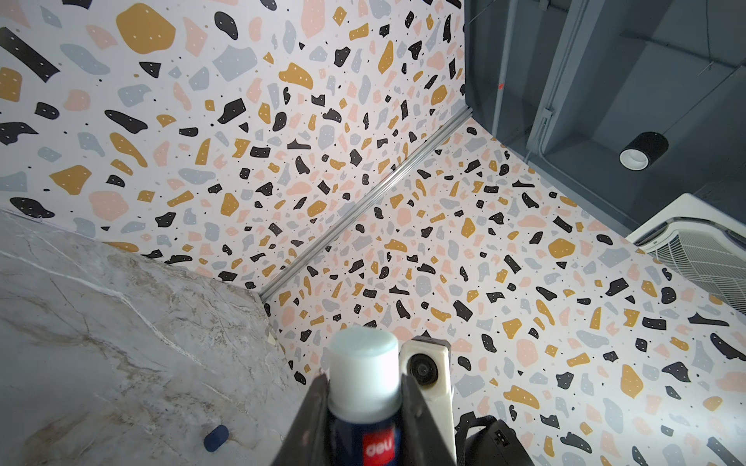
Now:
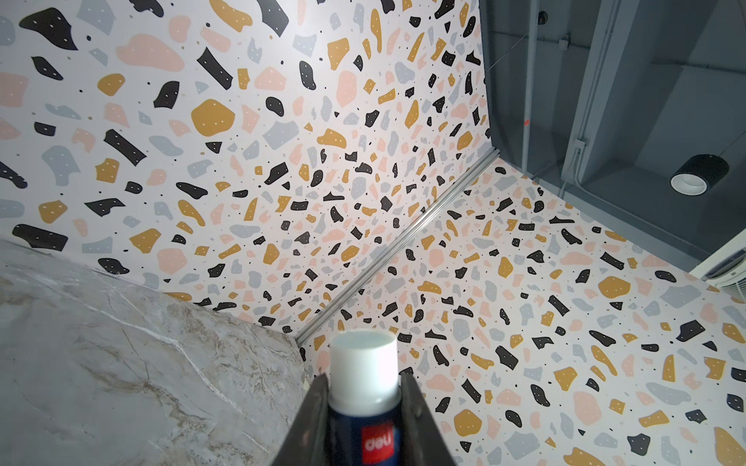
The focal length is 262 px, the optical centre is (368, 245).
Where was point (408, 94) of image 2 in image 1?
[383, 33]
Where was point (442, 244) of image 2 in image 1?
[410, 203]
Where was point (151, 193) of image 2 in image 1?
[72, 120]
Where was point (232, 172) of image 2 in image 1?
[177, 104]
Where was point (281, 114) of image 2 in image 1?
[235, 37]
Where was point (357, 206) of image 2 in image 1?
[324, 158]
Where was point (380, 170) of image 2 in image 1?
[350, 119]
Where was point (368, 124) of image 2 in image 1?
[338, 63]
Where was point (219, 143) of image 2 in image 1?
[158, 65]
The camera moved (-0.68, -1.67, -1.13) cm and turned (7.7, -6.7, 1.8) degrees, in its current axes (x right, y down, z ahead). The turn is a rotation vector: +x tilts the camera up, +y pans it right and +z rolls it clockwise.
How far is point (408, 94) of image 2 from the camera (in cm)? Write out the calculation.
In image 1: (383, 33)
Lens distortion: small, but non-square pixels can throw off triangulation
Depth: about 64.1 cm
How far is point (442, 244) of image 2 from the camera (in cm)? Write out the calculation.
In image 1: (410, 203)
Lens distortion: small
With the camera's turn undone = (410, 203) rotated by (-7.7, 6.7, -1.8) degrees = (441, 236)
Disparity in y = 236 - 244 = -8 px, too small to triangulate
Depth: about 88.8 cm
